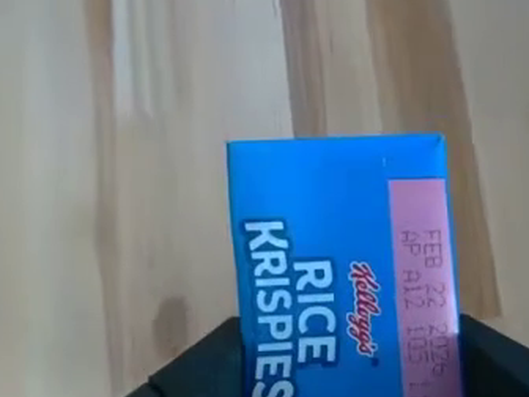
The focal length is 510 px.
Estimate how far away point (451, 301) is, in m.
0.10
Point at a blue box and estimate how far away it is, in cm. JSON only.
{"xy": [339, 210], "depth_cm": 9.9}
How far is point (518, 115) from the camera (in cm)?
25.0
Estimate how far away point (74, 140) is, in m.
0.25
